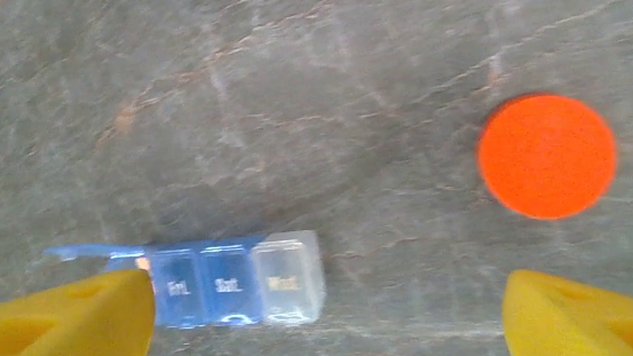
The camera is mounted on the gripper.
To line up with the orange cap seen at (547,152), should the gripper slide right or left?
right
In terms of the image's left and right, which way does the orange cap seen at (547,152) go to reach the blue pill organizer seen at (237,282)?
left
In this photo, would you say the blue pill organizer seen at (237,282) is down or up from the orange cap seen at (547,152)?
down
